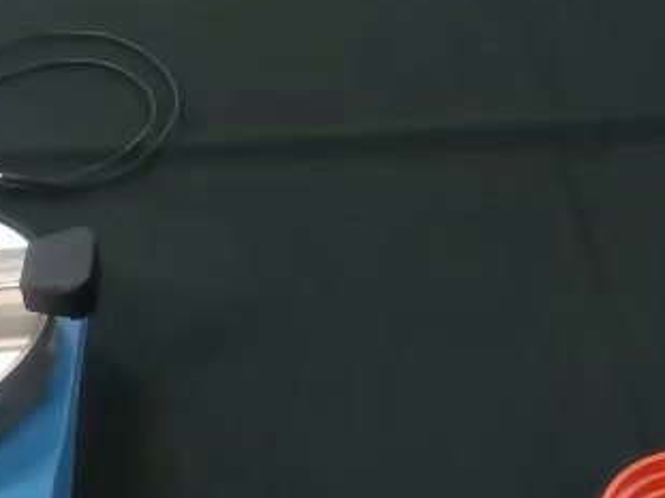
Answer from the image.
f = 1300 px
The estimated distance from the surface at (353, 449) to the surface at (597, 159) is 262 millimetres.
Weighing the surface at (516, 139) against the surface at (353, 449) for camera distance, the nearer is the surface at (353, 449).
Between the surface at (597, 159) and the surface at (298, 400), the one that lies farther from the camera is the surface at (597, 159).
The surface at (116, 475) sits 621 millimetres from the camera.
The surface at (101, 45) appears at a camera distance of 887 millimetres.
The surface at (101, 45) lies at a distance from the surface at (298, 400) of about 349 millimetres.
